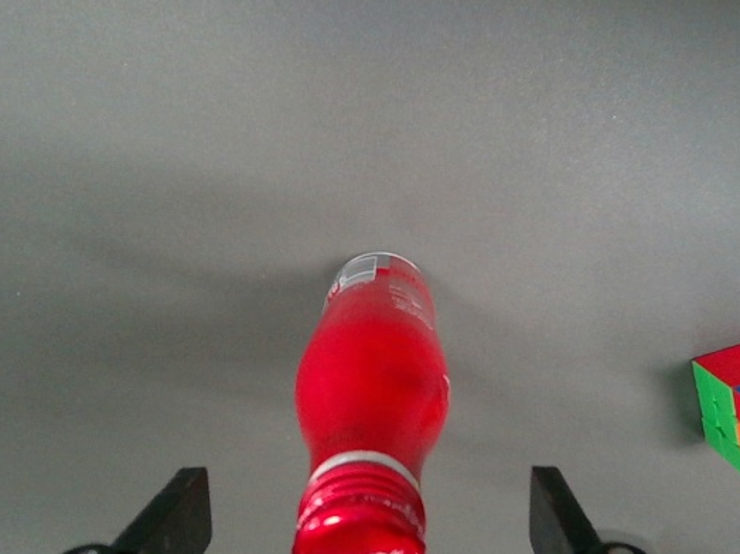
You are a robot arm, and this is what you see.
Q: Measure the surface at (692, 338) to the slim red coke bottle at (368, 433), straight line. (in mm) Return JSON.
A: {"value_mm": 244}
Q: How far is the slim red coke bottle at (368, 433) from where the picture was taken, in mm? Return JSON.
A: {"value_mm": 136}
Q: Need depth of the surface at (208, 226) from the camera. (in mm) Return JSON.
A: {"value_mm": 285}
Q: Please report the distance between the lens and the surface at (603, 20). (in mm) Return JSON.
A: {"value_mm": 259}
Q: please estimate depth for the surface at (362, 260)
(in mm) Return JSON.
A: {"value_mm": 274}
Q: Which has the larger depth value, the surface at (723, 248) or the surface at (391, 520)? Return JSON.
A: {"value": "surface at (723, 248)"}
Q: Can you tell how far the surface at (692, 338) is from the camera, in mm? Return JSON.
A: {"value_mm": 297}
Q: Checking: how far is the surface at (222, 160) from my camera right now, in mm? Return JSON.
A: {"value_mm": 277}
